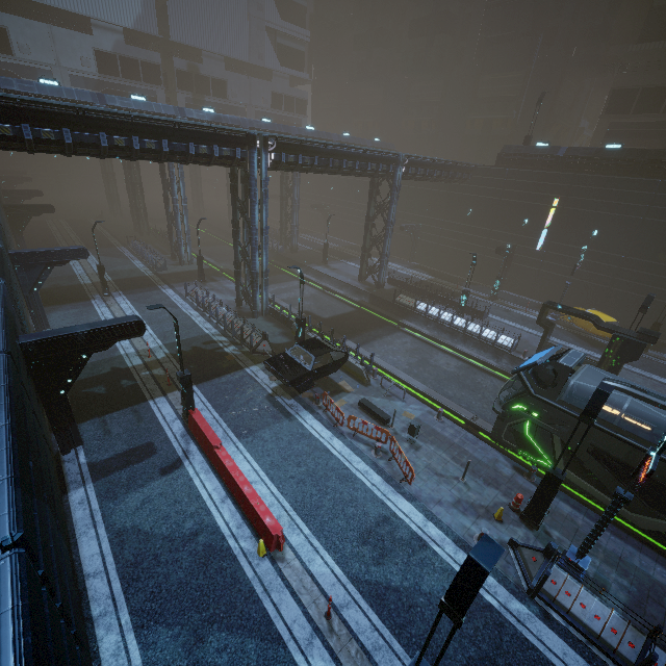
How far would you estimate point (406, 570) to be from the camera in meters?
10.2

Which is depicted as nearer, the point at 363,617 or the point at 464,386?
the point at 363,617

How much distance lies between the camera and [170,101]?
51.7 metres

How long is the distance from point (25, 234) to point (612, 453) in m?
57.3

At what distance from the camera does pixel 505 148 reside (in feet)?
113

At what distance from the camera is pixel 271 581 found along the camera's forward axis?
9602 mm

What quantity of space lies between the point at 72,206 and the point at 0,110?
5907 cm

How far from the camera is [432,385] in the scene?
2108 centimetres

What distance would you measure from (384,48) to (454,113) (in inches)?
686

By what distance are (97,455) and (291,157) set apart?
64.3ft

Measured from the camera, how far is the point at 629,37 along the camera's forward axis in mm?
37688

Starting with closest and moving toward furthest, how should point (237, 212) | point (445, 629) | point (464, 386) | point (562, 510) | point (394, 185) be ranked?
point (445, 629) < point (562, 510) < point (464, 386) < point (237, 212) < point (394, 185)

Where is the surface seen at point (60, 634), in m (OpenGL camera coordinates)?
(-4.03, -4.46, -4.93)

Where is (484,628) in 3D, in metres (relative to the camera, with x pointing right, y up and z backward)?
(4.11, -8.01, -9.04)

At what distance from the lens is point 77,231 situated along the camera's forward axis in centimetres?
4378

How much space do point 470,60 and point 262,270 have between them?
48.5 m

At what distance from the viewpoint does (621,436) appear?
37.5 ft

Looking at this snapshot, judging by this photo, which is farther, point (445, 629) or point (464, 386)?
point (464, 386)

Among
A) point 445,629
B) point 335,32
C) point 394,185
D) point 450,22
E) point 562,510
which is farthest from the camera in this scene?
point 335,32

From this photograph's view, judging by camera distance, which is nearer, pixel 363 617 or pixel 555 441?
pixel 363 617

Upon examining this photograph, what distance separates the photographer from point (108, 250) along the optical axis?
37.4 m

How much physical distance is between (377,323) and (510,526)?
18859mm

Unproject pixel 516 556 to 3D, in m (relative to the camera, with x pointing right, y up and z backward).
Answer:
(5.90, -7.17, -10.70)
